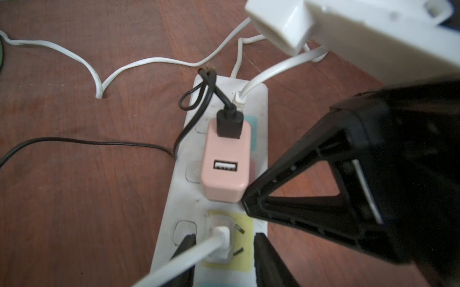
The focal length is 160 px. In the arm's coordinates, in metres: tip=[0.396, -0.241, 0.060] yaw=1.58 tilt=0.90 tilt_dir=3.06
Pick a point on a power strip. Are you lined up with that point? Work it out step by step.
Power strip: pixel (189, 208)
Spot straight below the gripper: (221, 232)
Offset right in the image ≈ -0.028 m
Offset up in the image ≈ 0.018 m
Image right, in the arm's axes = (cos(yaw), sin(yaw)) = (cos(1.58), sin(1.58)) = (-0.009, 1.000)
Image up, in the arm's axes = (-sin(yaw), cos(yaw)) = (-1.000, -0.009)
Move = offset right × image right + offset up × image up = -0.028 × (-0.009, 1.000) + 0.018 × (-1.000, -0.009) = (-0.018, -0.028) m
Goal = tip + move = (0.396, -0.241) + (-0.018, -0.028) = (0.378, -0.269) m
Distance to move = √((-0.018)² + (-0.028)²) = 0.033 m
Lined up (within 0.02 m)? 0.033 ≥ 0.02, so no
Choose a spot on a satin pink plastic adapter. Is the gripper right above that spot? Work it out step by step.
Satin pink plastic adapter: pixel (227, 152)
Spot straight below the gripper: (221, 232)
Offset right in the image ≈ 0.000 m
Offset up in the image ≈ 0.047 m
Image right, in the arm's axes = (cos(yaw), sin(yaw)) = (cos(1.58), sin(1.58)) = (-0.009, 1.000)
Image up, in the arm's axes = (-sin(yaw), cos(yaw)) = (-1.000, -0.009)
Move = offset right × image right + offset up × image up = 0.000 × (-0.009, 1.000) + 0.047 × (-1.000, -0.009) = (-0.047, 0.000) m
Goal = tip + move = (0.396, -0.241) + (-0.047, 0.000) = (0.349, -0.241) m
Distance to move = √((-0.047)² + 0.000²) = 0.047 m
Lined up (within 0.02 m)? 0.047 ≥ 0.02, so no
